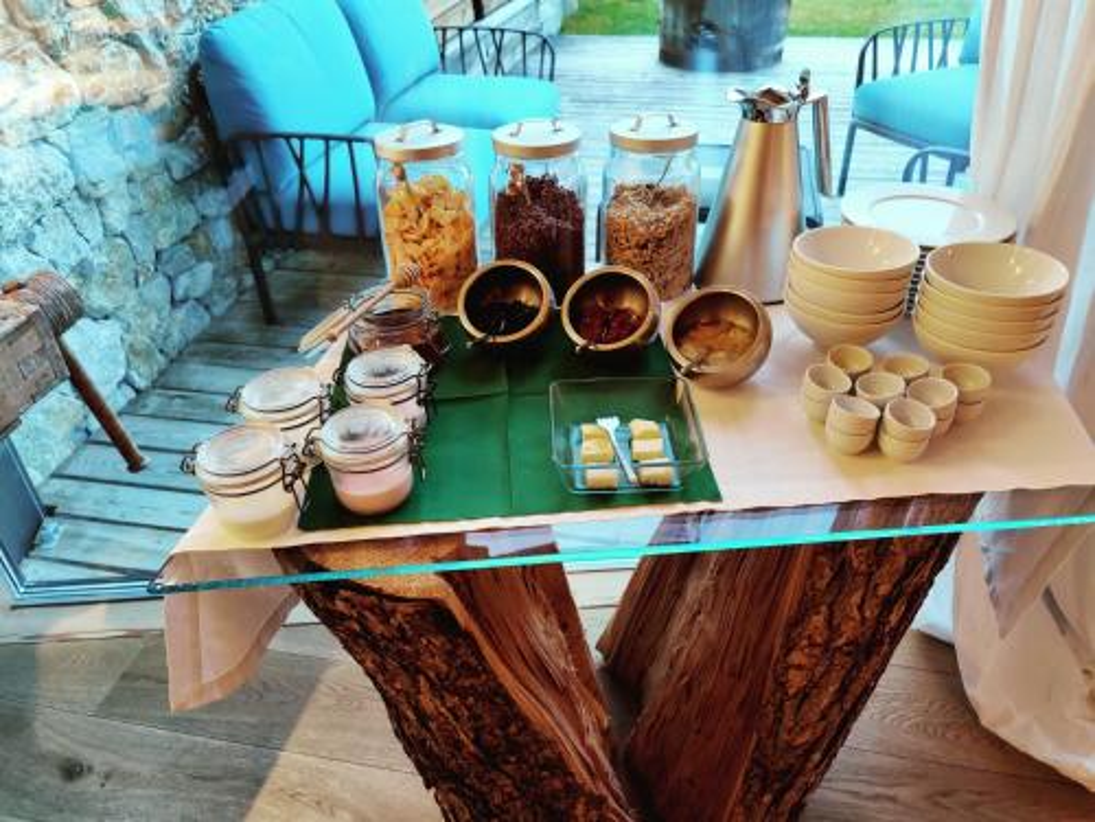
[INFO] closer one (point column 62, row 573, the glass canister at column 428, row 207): the glass canister at column 428, row 207
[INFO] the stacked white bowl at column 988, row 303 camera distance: 1.4 m
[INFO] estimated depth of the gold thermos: 1.6 m
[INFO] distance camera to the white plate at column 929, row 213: 1.6 m
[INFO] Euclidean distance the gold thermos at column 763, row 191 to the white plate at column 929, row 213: 0.2 m
